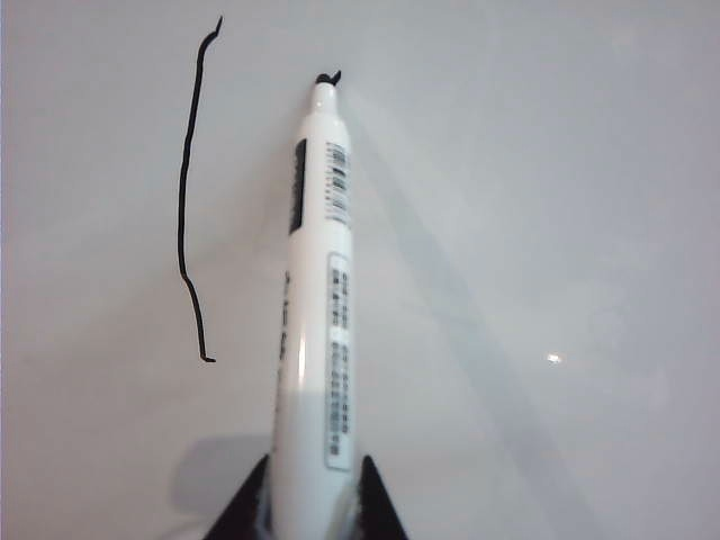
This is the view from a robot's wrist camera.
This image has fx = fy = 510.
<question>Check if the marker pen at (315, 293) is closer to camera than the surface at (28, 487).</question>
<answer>Yep.</answer>
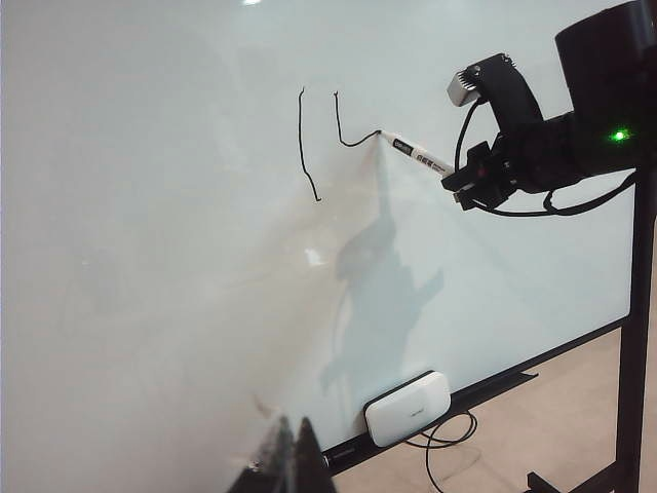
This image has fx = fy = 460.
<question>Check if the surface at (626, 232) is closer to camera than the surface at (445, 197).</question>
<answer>Nope.</answer>
